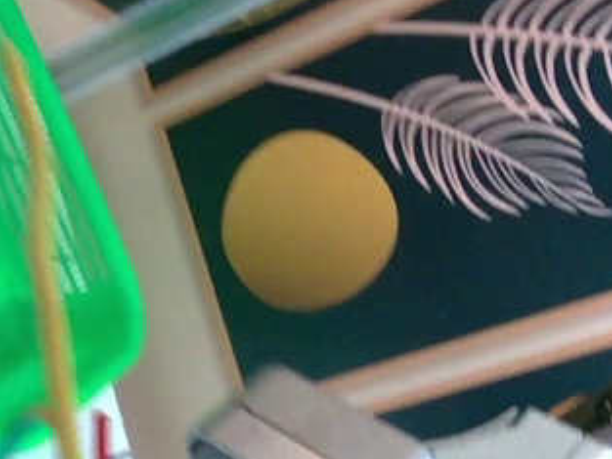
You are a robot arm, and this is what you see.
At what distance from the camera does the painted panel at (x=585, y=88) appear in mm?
704
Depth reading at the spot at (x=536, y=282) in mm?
706
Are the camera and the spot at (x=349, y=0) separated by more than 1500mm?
no
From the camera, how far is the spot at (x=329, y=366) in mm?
760
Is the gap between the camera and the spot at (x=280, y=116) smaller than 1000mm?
yes
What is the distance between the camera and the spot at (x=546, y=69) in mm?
716
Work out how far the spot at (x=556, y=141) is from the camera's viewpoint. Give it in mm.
710
